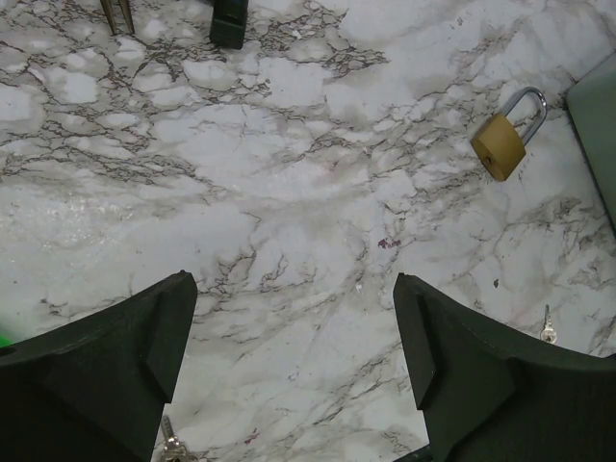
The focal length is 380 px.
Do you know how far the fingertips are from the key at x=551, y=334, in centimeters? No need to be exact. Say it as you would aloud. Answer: Forty-three centimetres.
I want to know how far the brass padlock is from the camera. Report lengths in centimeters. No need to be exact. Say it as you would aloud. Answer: Thirty-eight centimetres.
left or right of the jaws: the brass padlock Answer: Right.
